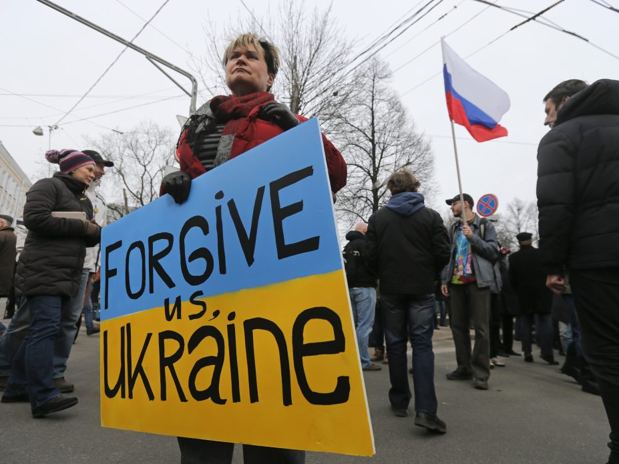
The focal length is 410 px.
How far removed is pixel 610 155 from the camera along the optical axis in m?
2.04

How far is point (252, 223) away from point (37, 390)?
98.6 inches

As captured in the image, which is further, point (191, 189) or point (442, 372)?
point (442, 372)

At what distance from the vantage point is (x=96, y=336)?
7628mm

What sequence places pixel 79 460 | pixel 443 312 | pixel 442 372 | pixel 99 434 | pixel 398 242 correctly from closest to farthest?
pixel 79 460 < pixel 99 434 < pixel 398 242 < pixel 442 372 < pixel 443 312

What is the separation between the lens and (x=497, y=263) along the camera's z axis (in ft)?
15.1

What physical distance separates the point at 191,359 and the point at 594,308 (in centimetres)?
183

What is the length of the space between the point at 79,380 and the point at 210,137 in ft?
11.9

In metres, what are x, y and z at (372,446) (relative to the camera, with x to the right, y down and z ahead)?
(0.13, 0.46, 0.86)

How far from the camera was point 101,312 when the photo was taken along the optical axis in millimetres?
1630

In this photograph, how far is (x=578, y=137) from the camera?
7.09ft

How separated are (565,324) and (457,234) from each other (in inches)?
79.7

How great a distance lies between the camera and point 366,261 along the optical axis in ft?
11.6

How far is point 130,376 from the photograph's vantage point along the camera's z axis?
1.45 meters

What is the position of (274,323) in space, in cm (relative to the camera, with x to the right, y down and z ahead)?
(-10, 25, 109)

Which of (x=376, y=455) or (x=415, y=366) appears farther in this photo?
(x=415, y=366)

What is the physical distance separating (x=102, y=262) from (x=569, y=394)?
444 centimetres

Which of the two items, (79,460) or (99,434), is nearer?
(79,460)

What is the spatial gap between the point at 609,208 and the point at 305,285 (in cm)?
177

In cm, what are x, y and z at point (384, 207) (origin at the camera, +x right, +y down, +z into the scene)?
(66, -22, 362)

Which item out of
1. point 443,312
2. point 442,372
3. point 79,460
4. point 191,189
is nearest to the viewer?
point 191,189

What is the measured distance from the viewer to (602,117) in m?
2.16

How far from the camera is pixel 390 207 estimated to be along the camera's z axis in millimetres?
3430
